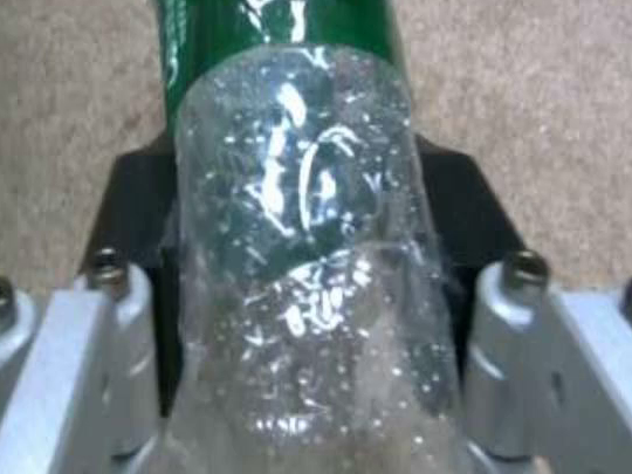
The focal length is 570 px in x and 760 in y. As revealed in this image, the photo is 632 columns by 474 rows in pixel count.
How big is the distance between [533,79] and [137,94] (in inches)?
5.50

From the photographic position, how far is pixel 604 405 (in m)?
0.072

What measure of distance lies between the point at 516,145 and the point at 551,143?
1.3 cm

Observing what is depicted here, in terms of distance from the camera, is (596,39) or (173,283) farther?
(596,39)

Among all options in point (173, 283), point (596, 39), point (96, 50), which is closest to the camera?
point (173, 283)

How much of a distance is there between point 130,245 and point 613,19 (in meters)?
0.212

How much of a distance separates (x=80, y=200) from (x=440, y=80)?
0.410 feet

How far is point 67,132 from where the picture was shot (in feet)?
0.555

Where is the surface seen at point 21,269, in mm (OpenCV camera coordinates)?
(-81, 7, 149)

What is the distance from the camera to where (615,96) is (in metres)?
0.215

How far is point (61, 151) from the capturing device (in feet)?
0.545

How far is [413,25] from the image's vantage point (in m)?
0.212

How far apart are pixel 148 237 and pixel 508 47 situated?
16.5 centimetres

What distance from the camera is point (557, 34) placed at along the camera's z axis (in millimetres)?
223

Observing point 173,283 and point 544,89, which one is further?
point 544,89

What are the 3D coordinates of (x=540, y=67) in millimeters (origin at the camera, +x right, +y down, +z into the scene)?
(81, -47, 214)

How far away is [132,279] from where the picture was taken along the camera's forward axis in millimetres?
88

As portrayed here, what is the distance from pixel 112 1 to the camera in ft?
0.635

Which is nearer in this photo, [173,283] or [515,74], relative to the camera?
[173,283]

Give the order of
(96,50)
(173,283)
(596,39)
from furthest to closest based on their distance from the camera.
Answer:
1. (596,39)
2. (96,50)
3. (173,283)

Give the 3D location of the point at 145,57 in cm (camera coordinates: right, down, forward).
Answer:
(-5.8, -4.6, 18.7)

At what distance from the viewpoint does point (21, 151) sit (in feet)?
0.535

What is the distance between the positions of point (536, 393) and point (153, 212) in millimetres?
64
